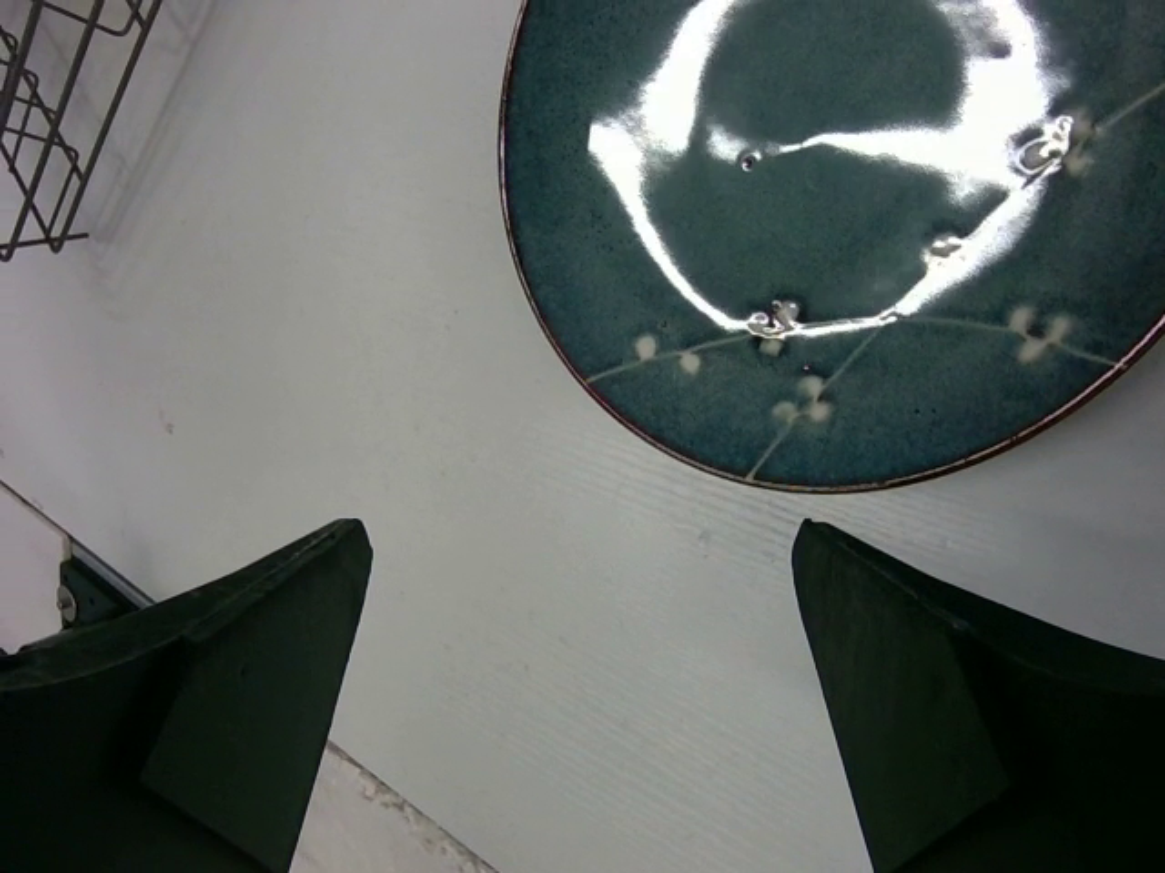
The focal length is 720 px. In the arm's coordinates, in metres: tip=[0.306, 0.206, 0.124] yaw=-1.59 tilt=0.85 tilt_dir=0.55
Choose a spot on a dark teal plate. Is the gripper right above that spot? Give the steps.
Dark teal plate: at (834, 240)
Spot straight below the gripper: (738, 453)
Offset right in the picture ≈ 0.024 m
Offset up in the picture ≈ 0.065 m
Picture right, in the arm's axes = (cos(yaw), sin(yaw)) = (cos(-1.59), sin(-1.59)) = (-0.019, -1.000)
Picture up, in the arm's axes = (-sin(yaw), cos(yaw)) = (1.000, -0.019)
Move = offset right × picture right + offset up × picture up = 0.024 × (-0.019, -1.000) + 0.065 × (1.000, -0.019) = (0.065, -0.025) m
Goal = tip + move = (0.306, 0.206) + (0.065, -0.025) = (0.371, 0.181) m
Length of the move = √(0.065² + (-0.025)²) = 0.070 m
Lined up (within 0.02 m)? 0.070 ≥ 0.02, so no
